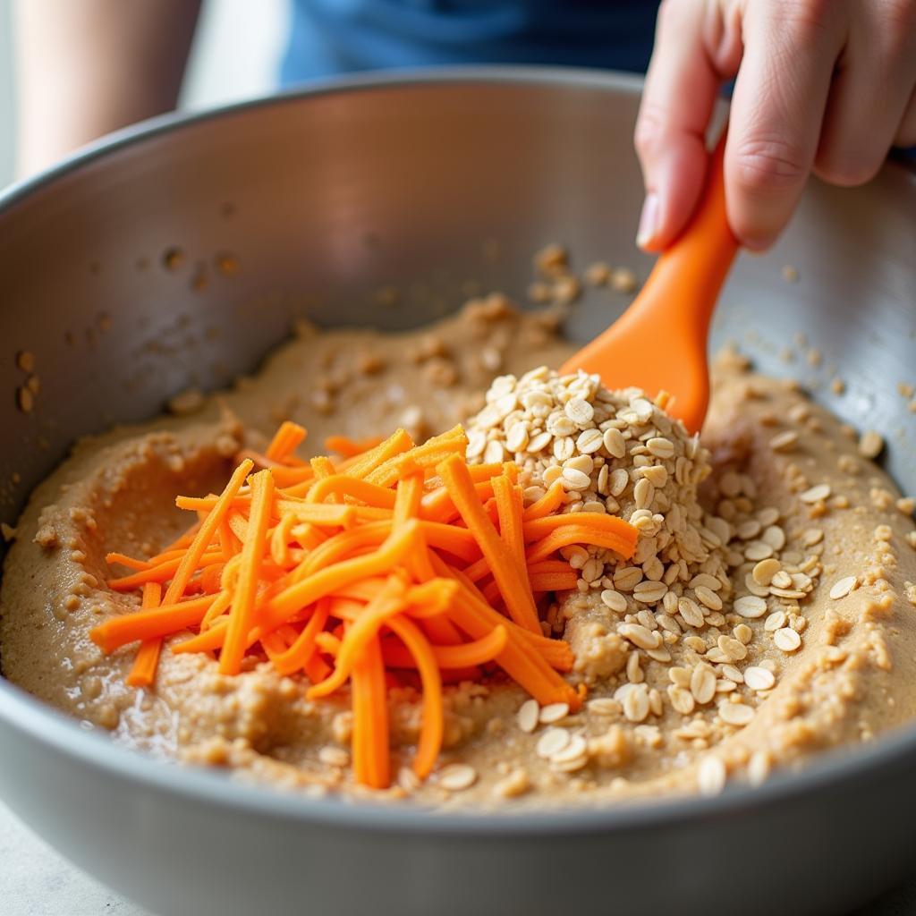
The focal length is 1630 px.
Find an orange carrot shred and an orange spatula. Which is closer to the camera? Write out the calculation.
Orange carrot shred: at (247, 573), depth ≈ 34.8 cm
Orange spatula: at (671, 312), depth ≈ 43.3 cm
Compare the depths: 34.8 < 43.3
Answer: orange carrot shred
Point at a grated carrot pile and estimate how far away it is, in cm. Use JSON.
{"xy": [367, 580], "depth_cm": 34.4}
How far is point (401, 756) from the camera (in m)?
0.343
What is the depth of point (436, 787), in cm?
33.7
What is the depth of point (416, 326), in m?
0.489
